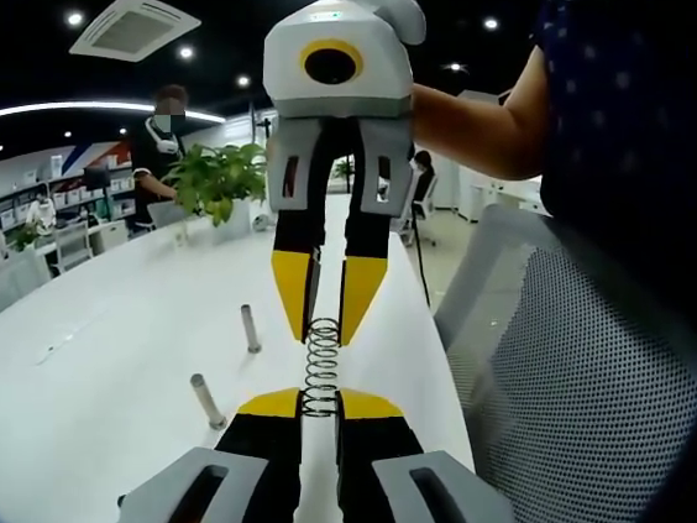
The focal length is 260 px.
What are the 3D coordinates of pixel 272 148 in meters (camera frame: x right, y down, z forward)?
(-0.043, -0.066, 0.137)

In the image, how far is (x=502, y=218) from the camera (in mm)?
263

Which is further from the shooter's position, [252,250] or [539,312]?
[252,250]

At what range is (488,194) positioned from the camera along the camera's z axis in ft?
11.913

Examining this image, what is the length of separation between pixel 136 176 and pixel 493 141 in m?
1.545

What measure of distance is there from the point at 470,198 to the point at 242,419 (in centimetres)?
498.0

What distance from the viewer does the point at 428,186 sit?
10.675ft

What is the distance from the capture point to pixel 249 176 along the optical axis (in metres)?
0.734

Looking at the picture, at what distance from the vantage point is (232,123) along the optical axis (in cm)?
453.0

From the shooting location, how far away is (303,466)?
5.72 inches

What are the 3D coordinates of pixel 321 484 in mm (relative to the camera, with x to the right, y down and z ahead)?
(-14, 154, 132)

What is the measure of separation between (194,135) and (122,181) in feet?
6.116

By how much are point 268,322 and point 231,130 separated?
559.8cm

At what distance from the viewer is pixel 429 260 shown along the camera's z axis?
3003 mm

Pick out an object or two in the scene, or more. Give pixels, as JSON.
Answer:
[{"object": "spring", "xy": [321, 364]}]

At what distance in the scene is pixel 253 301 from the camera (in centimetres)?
39.0

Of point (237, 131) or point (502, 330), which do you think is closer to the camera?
point (502, 330)

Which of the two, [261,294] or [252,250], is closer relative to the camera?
[261,294]
